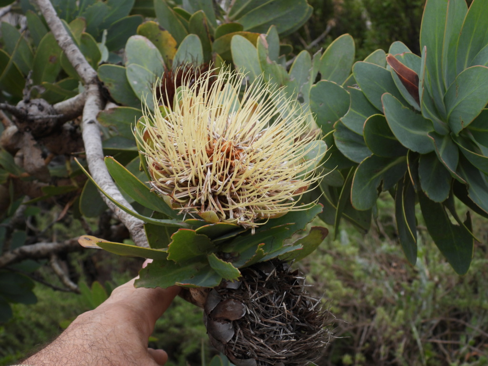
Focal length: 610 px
Measured from the camera, the green leathery leaf near column 133, row 212 is 48.0 centimetres away.
Along the camera's viewing axis, the leaf with yellow edge near column 122, row 248 is 46.8 centimetres out.
